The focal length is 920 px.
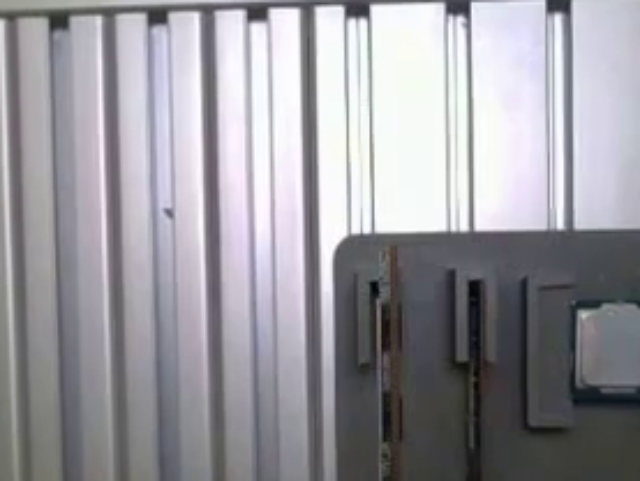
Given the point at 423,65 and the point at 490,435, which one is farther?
the point at 423,65

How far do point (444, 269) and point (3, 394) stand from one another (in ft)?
0.603

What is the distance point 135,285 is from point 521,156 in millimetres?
161

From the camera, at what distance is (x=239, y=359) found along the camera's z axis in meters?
0.362

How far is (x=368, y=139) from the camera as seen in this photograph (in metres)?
0.368

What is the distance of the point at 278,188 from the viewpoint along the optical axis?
0.368 m

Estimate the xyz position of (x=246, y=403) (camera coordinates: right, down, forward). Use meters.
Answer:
(-0.030, 0.065, 0.360)

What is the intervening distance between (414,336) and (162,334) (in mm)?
101

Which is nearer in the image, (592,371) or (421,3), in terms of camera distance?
(592,371)

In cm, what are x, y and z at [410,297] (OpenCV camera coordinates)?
(3.5, 2.2, 35.2)

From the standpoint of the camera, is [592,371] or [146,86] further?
[146,86]

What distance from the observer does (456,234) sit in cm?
35.7

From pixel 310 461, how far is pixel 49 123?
17.1cm

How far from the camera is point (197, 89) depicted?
373 millimetres

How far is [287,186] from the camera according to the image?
0.368m

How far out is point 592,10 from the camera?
14.51 inches

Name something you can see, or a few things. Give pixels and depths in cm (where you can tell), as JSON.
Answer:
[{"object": "processor chip", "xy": [620, 348], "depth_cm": 33.8}, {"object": "ram", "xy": [391, 472]}]

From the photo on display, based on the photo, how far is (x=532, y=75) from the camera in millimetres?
367
